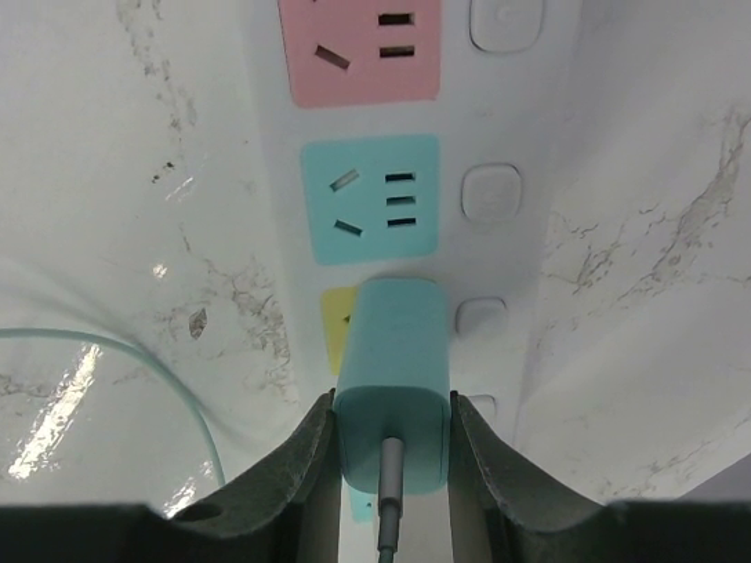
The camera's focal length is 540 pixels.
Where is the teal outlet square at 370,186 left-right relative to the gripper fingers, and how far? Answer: Left: 0.7 centimetres.
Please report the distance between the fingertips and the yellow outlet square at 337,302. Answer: Roughly 5.4 centimetres.
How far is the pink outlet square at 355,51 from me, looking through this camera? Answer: Roughly 13.9 centimetres.
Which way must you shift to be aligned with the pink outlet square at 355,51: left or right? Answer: Left.
